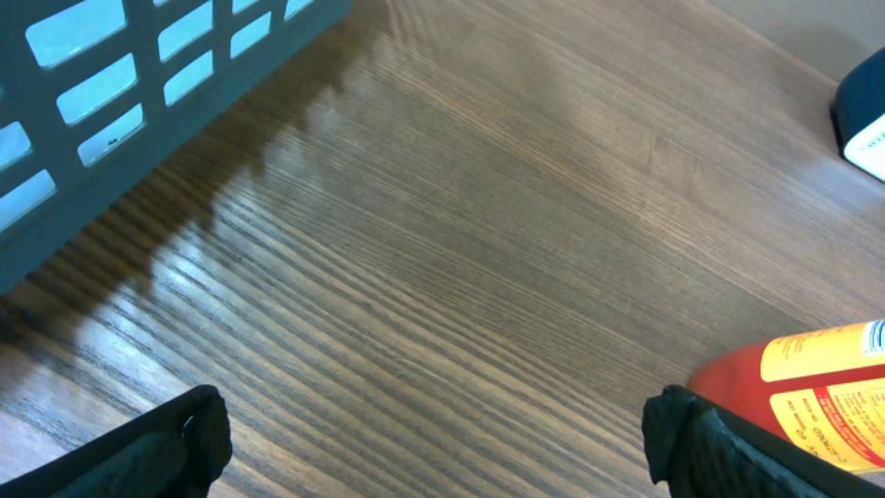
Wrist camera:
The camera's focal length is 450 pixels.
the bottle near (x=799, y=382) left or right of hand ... Right.
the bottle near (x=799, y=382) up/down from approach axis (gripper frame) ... Down 0.057 meters.
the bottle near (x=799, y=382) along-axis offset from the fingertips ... 0.070 meters.
